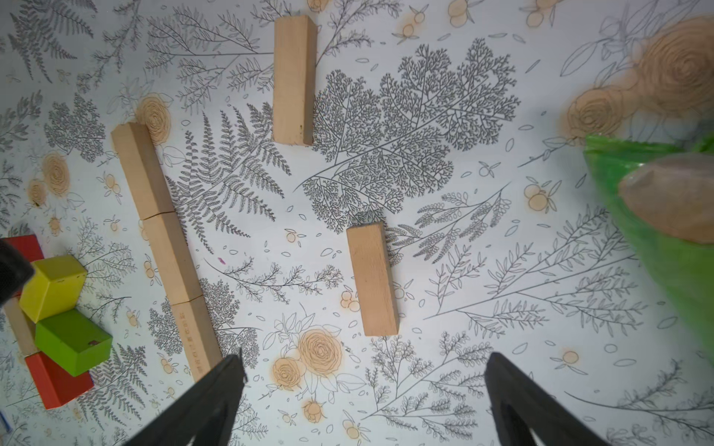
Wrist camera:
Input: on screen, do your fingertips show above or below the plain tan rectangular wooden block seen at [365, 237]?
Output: Below.
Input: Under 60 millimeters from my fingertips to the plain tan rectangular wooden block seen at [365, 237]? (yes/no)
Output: No.
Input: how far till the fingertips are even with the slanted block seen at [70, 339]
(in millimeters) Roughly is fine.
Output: 116 millimeters.
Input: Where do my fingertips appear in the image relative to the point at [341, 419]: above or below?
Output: Above.
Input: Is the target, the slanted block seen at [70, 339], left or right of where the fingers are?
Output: Left.
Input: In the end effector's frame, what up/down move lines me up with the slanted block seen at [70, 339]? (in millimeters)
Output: Down by 126 millimeters.
